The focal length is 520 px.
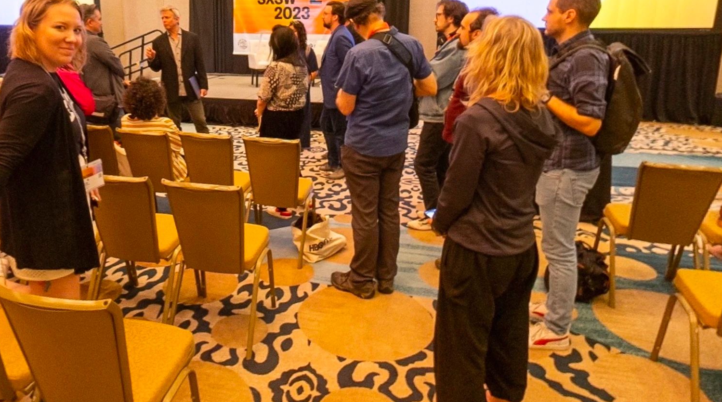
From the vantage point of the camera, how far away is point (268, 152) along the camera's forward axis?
3.38 metres

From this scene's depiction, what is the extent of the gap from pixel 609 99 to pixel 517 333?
3.99 feet

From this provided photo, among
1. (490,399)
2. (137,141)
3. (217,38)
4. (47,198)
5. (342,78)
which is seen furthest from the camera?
(217,38)

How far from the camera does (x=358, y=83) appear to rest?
2.88 m

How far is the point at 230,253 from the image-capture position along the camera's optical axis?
2.59m

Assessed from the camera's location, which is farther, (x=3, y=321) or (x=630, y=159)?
(x=630, y=159)

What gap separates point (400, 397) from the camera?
2.44 m

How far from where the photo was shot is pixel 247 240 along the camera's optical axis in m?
2.80

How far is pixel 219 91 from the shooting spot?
869cm

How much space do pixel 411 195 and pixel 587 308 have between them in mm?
2157

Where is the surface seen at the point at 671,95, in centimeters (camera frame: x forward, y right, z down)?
(880, 489, -170)

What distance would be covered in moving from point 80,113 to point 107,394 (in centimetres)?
160

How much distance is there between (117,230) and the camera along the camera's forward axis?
262 cm

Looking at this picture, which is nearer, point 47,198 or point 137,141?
point 47,198

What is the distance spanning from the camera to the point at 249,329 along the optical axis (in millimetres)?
2637

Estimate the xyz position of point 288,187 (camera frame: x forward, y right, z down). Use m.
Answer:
(3.51, -0.50, -0.10)

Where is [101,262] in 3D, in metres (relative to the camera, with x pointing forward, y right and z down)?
(2.95, -1.54, 0.36)

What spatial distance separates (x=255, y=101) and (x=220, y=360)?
5.93 m

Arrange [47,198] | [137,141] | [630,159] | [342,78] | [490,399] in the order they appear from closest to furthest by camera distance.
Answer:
[47,198]
[490,399]
[342,78]
[137,141]
[630,159]

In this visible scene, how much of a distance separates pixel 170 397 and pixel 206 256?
1039 mm

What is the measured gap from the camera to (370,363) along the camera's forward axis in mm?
2661

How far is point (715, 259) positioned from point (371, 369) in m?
2.80

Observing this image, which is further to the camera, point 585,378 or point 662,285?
point 662,285
